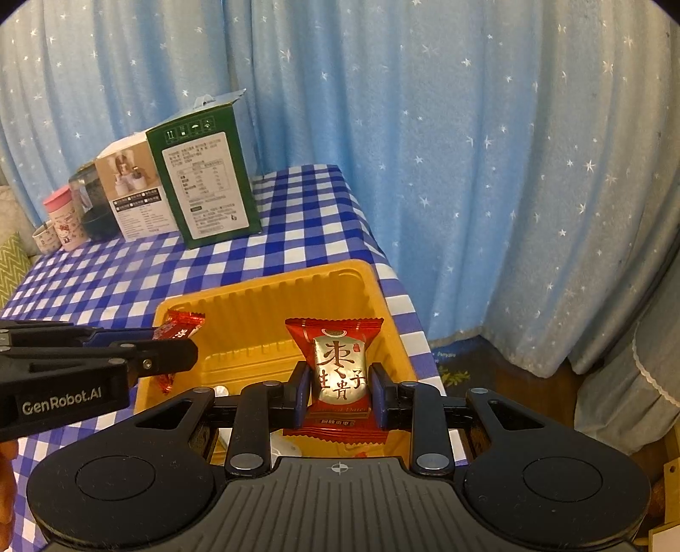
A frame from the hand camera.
**Let me know how far beyond pixel (437,51) pixel (444,130) sits along the viewing direction.
A. 47.7 centimeters
B. 12.4 centimeters
C. 24.3 centimeters
D. 6.3 centimeters**
B

**Let me know how far beyond pixel (355,356) pixel (577,184) sits along the viewing direction.
A. 80.9 centimeters
B. 23.6 centimeters
C. 149.6 centimeters
D. 43.7 centimeters**
D

**Let me know how far beyond pixel (414,192) pixel (590,355) sits along the viewing direction.
A. 48.6 centimeters
B. 16.3 centimeters
C. 28.1 centimeters
D. 83.9 centimeters**
B

**Less than 100 centimeters between the lens and pixel (581,261)?
A. No
B. Yes**
B

**how far is pixel (437,51) from pixel (414,192) in real life
A. 34.8 centimeters
B. 282.9 centimeters
C. 140.7 centimeters
D. 69.9 centimeters**
A

**Straight-line distance, pixel (577,184) to pixel (590,355)?
A. 109.9 centimeters
B. 175.4 centimeters
C. 43.1 centimeters
D. 68.9 centimeters**
D

